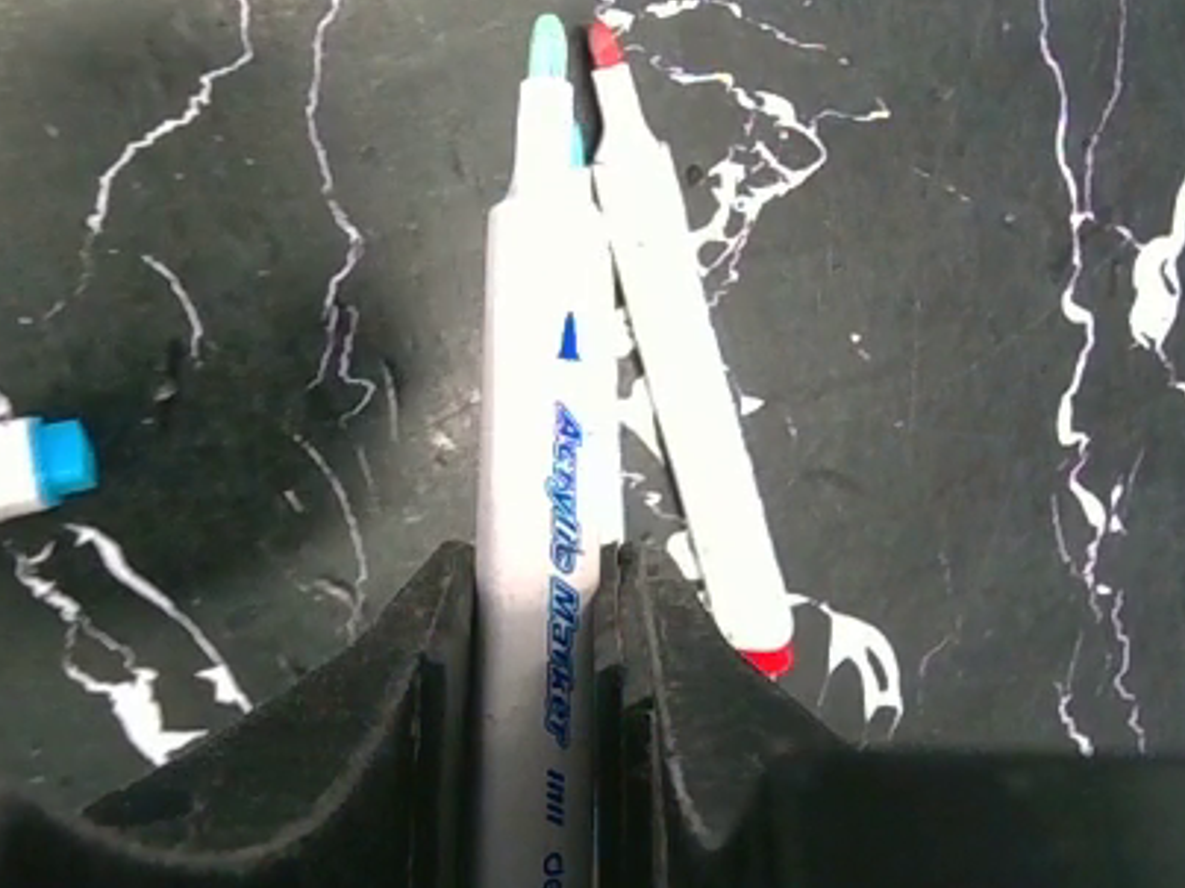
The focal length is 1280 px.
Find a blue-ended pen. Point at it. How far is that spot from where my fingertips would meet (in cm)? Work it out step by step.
Where the fingertips would meet: pixel (542, 572), depth ≈ 14.9 cm
Blue-ended pen: pixel (545, 501), depth ≈ 12.3 cm
Forward = object depth − fingertip depth = 12.3 − 14.9 = -2.6 cm
Right of the fingertips ≈ 0.2 cm
Down from the fingertips ≈ -1.0 cm
Distance = √(forward² + right² + down²) = √((-2.6)² + 0.2² + (-1.0)²) = 2.8 cm
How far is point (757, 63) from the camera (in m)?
0.201
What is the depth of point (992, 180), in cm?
22.2
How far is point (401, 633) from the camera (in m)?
0.112
